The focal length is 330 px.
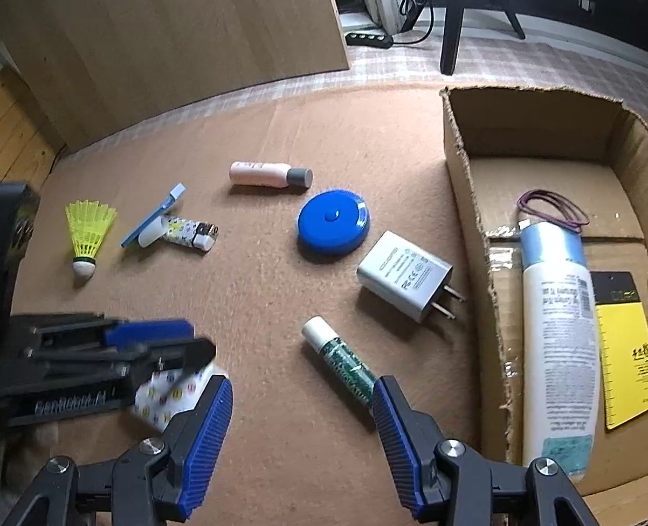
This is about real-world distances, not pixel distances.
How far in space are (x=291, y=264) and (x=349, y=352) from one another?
0.080 meters

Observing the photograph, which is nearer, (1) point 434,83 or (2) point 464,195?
(2) point 464,195

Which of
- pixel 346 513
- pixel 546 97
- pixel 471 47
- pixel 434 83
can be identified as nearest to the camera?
pixel 346 513

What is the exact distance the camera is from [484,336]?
15.2 centimetres

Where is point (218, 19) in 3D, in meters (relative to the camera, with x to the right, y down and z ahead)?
(-0.118, -0.300, 0.308)

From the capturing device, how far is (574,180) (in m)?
0.198

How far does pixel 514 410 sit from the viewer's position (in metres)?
0.143

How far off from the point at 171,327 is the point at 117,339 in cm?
3.8

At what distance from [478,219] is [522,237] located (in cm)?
6.0

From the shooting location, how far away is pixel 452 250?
20.6 centimetres

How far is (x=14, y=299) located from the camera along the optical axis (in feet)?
1.109

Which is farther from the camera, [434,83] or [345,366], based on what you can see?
[434,83]

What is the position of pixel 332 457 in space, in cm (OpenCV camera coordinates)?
(0.6, 10.8, 16.3)

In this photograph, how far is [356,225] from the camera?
0.217m

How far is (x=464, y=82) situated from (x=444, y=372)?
29.0cm

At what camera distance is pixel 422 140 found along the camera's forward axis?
0.258m

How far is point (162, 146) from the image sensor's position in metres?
0.371

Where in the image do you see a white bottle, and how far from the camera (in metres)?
(557, 344), 0.129 metres

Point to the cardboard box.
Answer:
[473,226]
